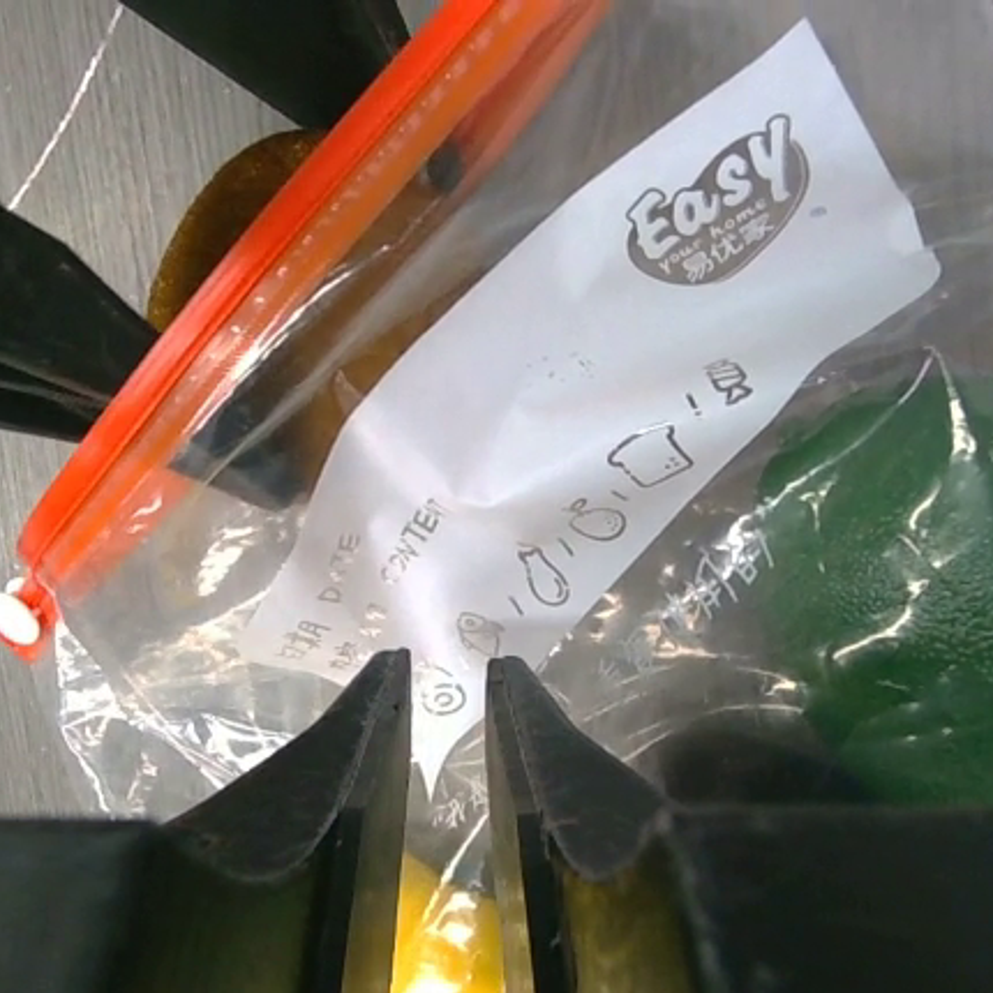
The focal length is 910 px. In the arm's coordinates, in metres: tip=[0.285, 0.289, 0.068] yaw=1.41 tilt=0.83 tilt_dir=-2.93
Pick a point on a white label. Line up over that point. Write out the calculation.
White label: at (546, 428)
Going straight down, the gripper lands at: (459, 665)
Error right in the image ~ 0.019 m
Error up in the image ~ 0.040 m
Image right, in the arm's axes = (cos(yaw), sin(yaw)) = (cos(1.41), sin(1.41)) = (0.160, 0.987)
Image up, in the arm's axes = (-sin(yaw), cos(yaw)) = (-0.987, 0.160)
Move = error right * image right + error up * image up = 0.019 * (0.160, 0.987) + 0.040 * (-0.987, 0.160) = (-0.036, 0.025) m
Target = tip + move = (0.285, 0.289) + (-0.036, 0.025) = (0.249, 0.314) m
Length of the move = sqrt((-0.036)**2 + 0.025**2) = 0.044 m
Lined up before the move (within 0.02 m)? 0.044 >= 0.02, so no
